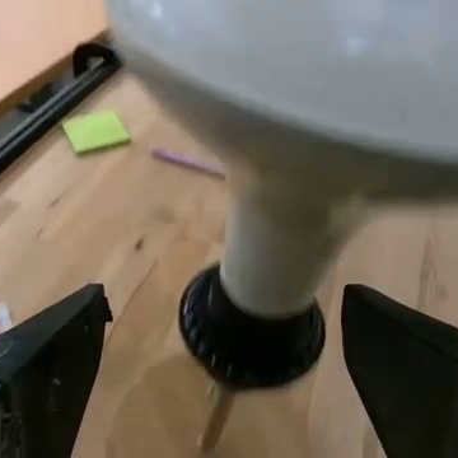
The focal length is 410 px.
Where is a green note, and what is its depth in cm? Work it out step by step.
Pixel: (96, 131)
Edges: (69, 138), (121, 124)
Size in pixels = √((121 − 69)² + (138 − 124)²) = 54 px
True size ≈ 7.2 cm
Depth = focal length × true size / size in pixels = 410 × 7.2 / 54 = 54.7 cm
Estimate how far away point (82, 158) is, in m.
0.527
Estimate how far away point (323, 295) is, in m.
0.402
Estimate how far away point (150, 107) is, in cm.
61.2
